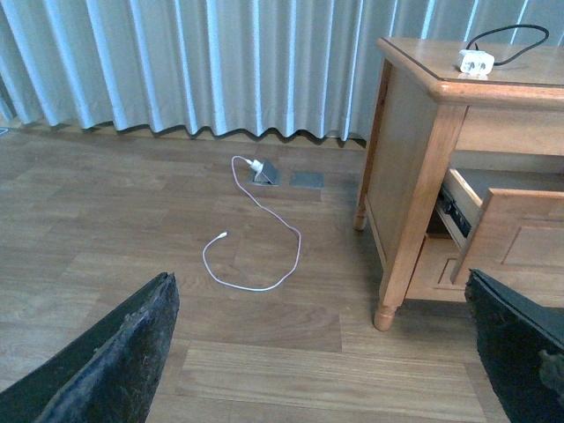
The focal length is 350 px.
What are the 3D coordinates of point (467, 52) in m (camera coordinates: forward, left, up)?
(0.472, -0.252, 0.222)

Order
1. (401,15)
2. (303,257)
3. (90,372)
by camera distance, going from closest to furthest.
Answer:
1. (90,372)
2. (303,257)
3. (401,15)

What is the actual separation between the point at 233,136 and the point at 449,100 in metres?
1.300

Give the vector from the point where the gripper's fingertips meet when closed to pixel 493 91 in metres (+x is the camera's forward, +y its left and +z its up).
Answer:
(0.328, -0.252, 0.176)

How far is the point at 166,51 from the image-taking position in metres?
1.390

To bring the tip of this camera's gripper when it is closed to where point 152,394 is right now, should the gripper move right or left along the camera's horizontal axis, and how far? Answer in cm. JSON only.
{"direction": "left", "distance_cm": 4.2}

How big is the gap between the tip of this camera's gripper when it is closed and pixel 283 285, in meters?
0.763

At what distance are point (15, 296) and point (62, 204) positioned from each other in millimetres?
398

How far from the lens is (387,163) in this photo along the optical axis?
2.372ft

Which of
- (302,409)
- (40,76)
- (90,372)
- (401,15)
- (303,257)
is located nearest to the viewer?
(90,372)

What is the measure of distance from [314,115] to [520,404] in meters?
1.556

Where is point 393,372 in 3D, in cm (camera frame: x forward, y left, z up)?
(65.9, -21.1, -29.5)

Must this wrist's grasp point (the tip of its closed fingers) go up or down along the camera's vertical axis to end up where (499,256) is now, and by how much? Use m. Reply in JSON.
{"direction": "down", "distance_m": 0.031}

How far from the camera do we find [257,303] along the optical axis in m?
0.802

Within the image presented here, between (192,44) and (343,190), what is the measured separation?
820 mm

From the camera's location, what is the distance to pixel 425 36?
1307 mm

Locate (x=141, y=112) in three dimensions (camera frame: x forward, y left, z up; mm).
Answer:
(1565, 627, 464)

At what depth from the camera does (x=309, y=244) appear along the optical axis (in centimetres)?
98.7

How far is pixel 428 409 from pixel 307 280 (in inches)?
14.53

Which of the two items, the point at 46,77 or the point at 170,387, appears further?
the point at 46,77

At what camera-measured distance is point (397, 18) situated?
4.251 ft

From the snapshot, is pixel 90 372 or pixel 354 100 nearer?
pixel 90 372

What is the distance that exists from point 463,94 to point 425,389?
50.7cm

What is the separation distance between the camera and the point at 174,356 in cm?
68.1

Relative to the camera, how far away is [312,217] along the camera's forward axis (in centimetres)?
109.7

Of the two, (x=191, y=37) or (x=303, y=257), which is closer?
(x=303, y=257)

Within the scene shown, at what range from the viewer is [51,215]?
3.497ft
